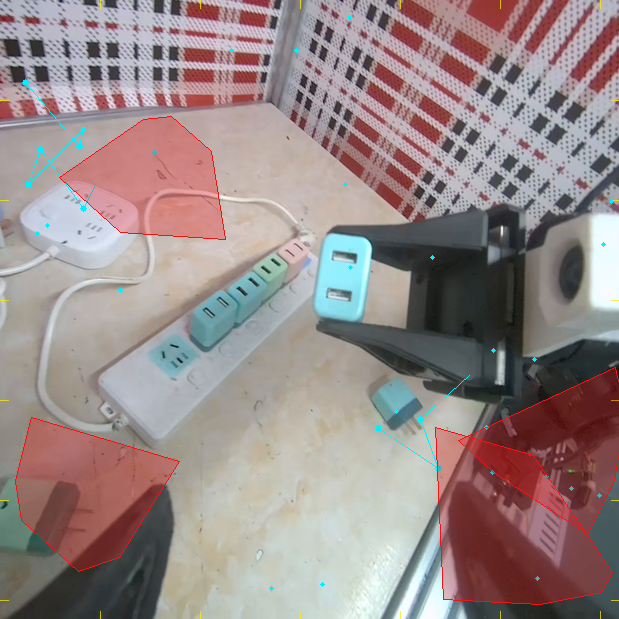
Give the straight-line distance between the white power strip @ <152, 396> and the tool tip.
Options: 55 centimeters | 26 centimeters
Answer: 26 centimeters
